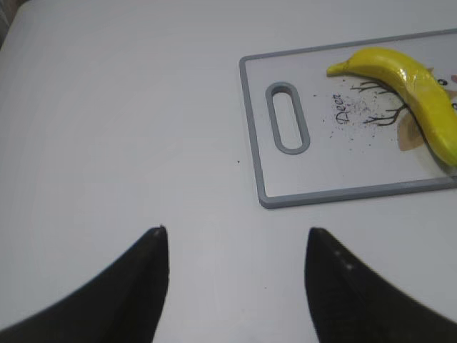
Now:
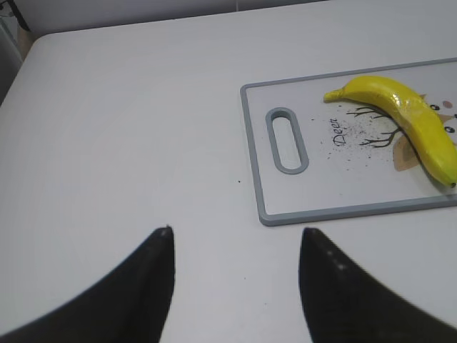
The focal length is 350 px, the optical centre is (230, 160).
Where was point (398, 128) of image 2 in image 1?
[404, 105]
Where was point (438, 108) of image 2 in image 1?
[445, 83]
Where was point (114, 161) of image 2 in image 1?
[108, 140]
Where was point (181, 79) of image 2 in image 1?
[176, 51]
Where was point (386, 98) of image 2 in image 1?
[392, 73]
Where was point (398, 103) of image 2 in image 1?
[404, 78]
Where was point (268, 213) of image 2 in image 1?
[268, 195]
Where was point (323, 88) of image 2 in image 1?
[326, 61]
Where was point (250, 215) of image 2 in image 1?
[250, 197]
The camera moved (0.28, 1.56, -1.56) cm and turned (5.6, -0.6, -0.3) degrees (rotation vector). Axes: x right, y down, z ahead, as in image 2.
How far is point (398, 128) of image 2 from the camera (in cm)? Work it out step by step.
Same point in image 1: (404, 105)
Lens distortion: small
With the camera's turn undone = (404, 105) rotated by (-5.6, 0.6, 0.3) degrees = (407, 140)
Disparity in y = 140 − 128 = 12 px
Pixels from centre = 140 − 160 = -20 px
Depth = (focal length × move down − pixels from centre × move ahead) / disparity = (350 × 1.56 − (-20) × (-1.56)) / 12 = (546 − 31.2) / 12 = 514.8 / 12 = 42.9 cm
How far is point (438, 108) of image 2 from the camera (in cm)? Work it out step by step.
Same point in image 1: (445, 83)
Lens distortion: small
With the camera's turn undone = (445, 83) rotated by (-5.6, 0.6, 0.3) degrees = (447, 119)
Disparity in y = 119 − 108 = 11 px
Pixels from centre = 119 − 160 = -41 px
Depth = (focal length × move down − pixels from centre × move ahead) / disparity = (350 × 1.56 − (-41) × (-1.56)) / 11 = (546 − 63.96) / 11 = 482.04 / 11 = 43.8 cm
